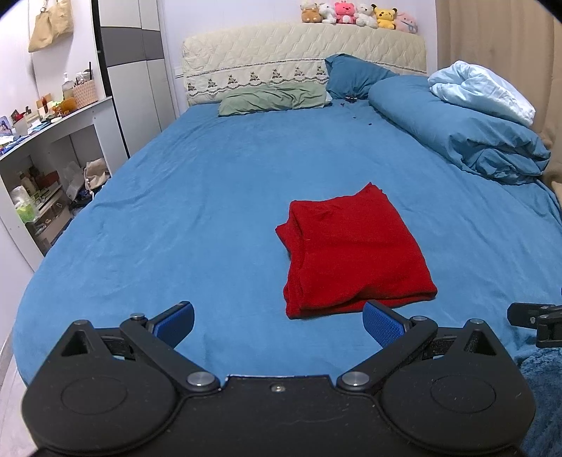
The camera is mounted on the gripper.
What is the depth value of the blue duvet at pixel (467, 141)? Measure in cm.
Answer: The camera is 59.0 cm from the blue duvet at pixel (467, 141).
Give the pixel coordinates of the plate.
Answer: I can't answer that: there isn't a plate in the photo.
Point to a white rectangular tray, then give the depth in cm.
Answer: I can't tell, because I don't see any white rectangular tray.
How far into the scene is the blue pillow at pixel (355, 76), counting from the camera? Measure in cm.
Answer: The blue pillow at pixel (355, 76) sits about 138.2 cm away.
